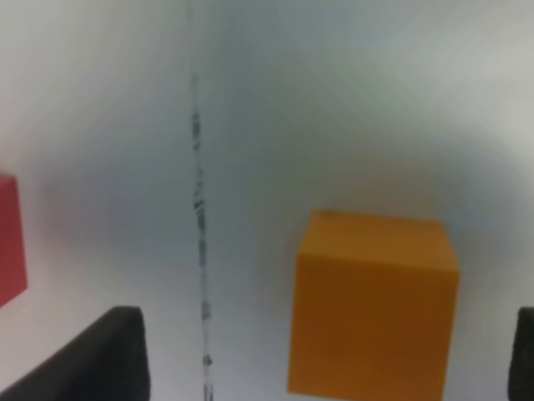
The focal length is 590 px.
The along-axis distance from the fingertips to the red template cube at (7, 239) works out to 6 cm.
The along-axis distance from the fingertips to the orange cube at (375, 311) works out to 2 cm.
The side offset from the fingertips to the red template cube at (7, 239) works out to 10 cm left.
